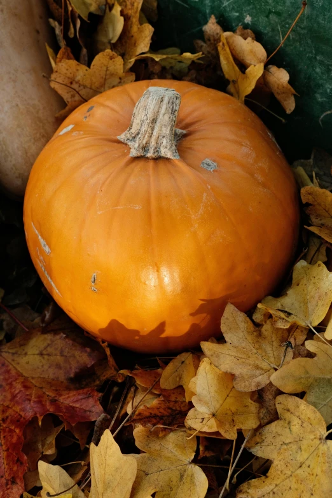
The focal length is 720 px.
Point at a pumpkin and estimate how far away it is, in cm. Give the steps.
Location: (159, 214)
Edges: (49, 290), (270, 137)
Size in pixels = √((270 − 49)² + (290 − 137)²) = 269 px
Physical size ≈ 24.2 cm
Depth = focal length × physical size / size in pixels = 720 × 24.2 / 269 = 64.8 cm
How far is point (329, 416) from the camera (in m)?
0.563
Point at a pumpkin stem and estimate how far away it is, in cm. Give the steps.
Location: (154, 125)
Edges: (147, 157), (163, 88)
Size in pixels = √((163 − 147)² + (157 − 88)²) = 71 px
Physical size ≈ 6.4 cm
Depth = focal length × physical size / size in pixels = 720 × 6.4 / 71 = 64.9 cm
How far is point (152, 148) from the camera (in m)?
0.648
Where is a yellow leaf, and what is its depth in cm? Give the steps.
Location: (249, 350)
Edges: (201, 342), (288, 361)
Size in pixels = √((288 − 201)² + (361 − 342)²) = 89 px
Physical size ≈ 7.5 cm
Depth = focal length × physical size / size in pixels = 720 × 7.5 / 89 = 60.7 cm
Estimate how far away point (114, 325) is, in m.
0.664
